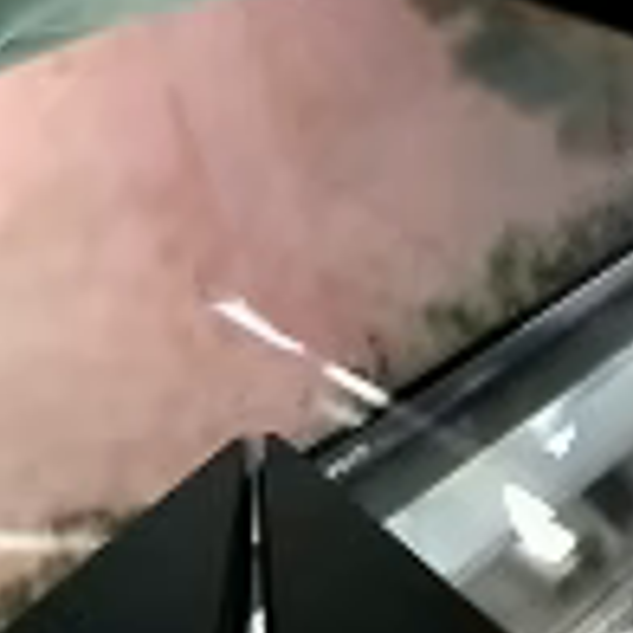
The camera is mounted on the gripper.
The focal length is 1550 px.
I want to know how far the spot at pixel [235, 242] is from the camera. Tell me briefly.
Maybe 48.2 cm.
i need the depth for the spot at pixel [9, 429]
Answer in a sentence.
It's about 43.1 cm away.
Is the spot at pixel [526, 171] farther from the camera than the spot at pixel [16, 461], or is it the other way around? Answer in a sentence.
The spot at pixel [526, 171] lies farther out.
Are the camera and the spot at pixel [539, 184] less than 30 cm apart?
no
Give me the depth of the spot at pixel [616, 448]. Tell me briefly.
Roughly 63.0 cm from the viewpoint.
what is distance of the spot at pixel [222, 364] to the camera
Tell me briefly.
About 48.7 cm.
